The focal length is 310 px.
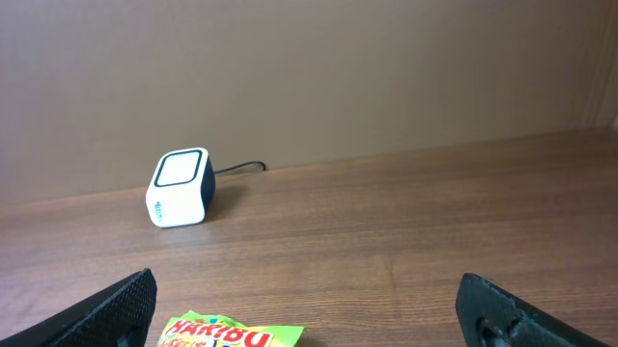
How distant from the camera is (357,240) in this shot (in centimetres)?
40.2

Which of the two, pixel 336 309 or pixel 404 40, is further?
pixel 404 40

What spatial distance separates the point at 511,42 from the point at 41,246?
86.5 cm

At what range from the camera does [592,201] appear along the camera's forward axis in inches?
15.73

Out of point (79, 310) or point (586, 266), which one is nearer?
point (79, 310)

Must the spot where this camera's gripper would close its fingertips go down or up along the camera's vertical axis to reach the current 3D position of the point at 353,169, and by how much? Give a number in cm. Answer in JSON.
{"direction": "up", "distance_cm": 4.1}

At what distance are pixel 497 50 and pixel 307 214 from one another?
436 millimetres

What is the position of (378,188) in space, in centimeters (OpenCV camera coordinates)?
(11.7, 2.6, 51.1)

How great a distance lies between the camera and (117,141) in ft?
2.06

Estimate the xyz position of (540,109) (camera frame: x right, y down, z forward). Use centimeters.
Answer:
(44.1, -11.9, 58.5)

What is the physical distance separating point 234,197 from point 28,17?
0.46 metres

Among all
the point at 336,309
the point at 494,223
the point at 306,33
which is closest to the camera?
the point at 336,309

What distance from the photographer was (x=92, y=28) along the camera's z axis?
20.98 inches

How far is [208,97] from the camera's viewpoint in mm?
586

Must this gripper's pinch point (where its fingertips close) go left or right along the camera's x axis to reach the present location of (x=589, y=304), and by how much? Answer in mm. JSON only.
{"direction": "right", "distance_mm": 250}

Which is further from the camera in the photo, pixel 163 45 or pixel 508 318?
pixel 163 45

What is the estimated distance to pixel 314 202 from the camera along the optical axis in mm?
501

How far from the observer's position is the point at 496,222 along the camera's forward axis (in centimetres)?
39.2

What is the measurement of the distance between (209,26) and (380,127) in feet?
1.17

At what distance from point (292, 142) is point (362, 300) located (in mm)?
372

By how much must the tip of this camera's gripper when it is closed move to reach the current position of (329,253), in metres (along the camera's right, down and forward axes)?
(0.029, 0.066, 0.292)

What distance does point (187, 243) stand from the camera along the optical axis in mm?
455

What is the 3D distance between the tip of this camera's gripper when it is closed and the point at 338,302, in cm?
24.5

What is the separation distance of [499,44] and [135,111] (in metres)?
0.67

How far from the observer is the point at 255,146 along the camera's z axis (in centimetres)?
63.0

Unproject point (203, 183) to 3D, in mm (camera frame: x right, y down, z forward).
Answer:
(-166, 18, 505)

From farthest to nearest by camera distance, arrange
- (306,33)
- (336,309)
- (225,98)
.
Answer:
(225,98)
(306,33)
(336,309)
